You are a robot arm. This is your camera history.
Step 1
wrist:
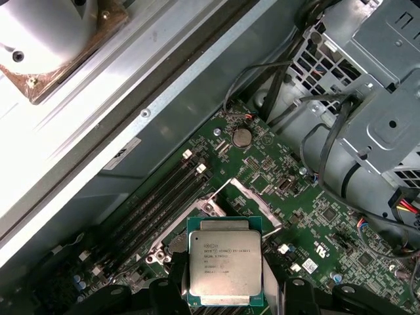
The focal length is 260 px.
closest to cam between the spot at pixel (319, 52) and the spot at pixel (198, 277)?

the spot at pixel (198, 277)

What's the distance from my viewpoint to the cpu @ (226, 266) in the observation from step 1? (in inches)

roughly 6 in

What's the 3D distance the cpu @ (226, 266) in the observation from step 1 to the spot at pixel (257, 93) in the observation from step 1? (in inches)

roughly 8 in

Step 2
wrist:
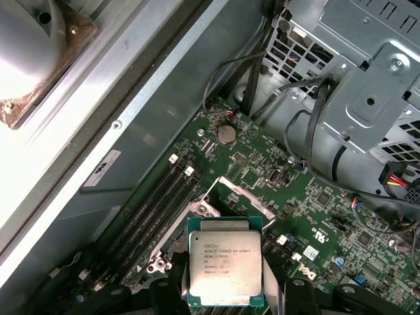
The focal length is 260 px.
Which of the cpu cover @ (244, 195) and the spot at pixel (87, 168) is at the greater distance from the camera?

the cpu cover @ (244, 195)

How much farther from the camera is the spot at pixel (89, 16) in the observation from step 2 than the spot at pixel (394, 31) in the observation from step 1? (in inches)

4 in

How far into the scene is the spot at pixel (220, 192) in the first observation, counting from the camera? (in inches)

roughly 11 in

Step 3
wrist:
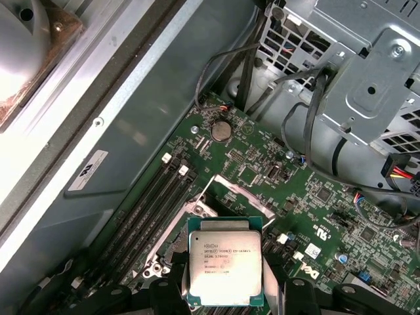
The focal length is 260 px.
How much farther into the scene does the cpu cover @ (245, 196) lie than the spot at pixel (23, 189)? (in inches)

roughly 6 in

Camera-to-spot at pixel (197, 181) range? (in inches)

roughly 11 in

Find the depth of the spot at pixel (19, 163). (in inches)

roughly 11 in

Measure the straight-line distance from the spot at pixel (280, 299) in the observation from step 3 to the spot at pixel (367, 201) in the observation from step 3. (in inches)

roughly 8 in

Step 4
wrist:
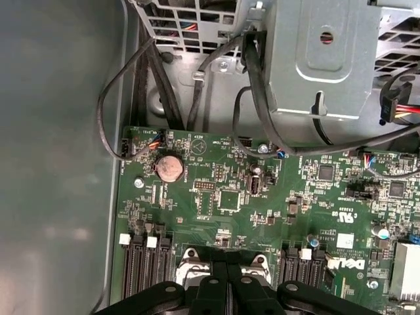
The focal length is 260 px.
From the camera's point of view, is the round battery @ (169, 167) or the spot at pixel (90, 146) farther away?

the round battery @ (169, 167)

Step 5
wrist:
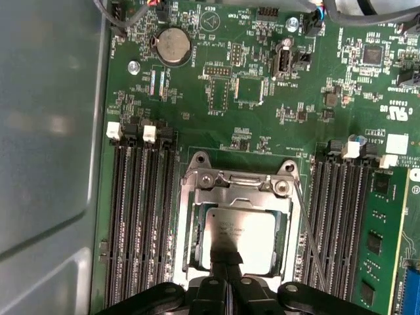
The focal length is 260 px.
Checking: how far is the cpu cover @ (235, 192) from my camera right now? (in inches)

roughly 6 in

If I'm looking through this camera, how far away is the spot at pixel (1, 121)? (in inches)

roughly 3 in

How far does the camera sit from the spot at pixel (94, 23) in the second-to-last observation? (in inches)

roughly 6 in

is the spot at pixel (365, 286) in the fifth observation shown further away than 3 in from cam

yes

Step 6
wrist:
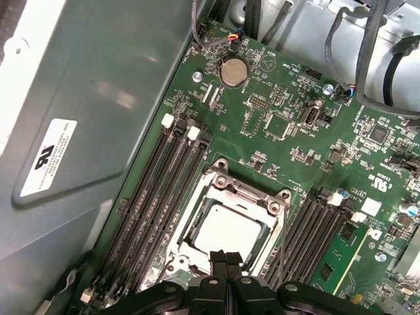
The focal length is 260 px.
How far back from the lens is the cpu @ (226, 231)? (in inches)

roughly 8 in

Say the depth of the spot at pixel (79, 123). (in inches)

roughly 4 in

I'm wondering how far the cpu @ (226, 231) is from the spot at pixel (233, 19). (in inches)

roughly 7 in

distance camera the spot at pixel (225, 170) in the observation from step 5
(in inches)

roughly 6 in

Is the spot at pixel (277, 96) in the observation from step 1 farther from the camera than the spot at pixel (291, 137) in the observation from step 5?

yes

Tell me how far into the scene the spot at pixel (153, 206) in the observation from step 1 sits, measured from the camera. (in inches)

roughly 11 in

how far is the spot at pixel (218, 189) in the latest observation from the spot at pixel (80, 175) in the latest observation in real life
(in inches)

roughly 4 in

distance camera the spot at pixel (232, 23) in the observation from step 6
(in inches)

roughly 8 in

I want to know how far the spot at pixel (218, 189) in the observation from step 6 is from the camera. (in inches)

roughly 8 in

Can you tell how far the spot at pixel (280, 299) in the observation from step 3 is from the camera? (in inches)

roughly 4 in

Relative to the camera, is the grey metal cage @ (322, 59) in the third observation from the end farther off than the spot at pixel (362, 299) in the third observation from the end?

no

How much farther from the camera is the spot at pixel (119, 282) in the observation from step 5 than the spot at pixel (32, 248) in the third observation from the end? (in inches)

2 in

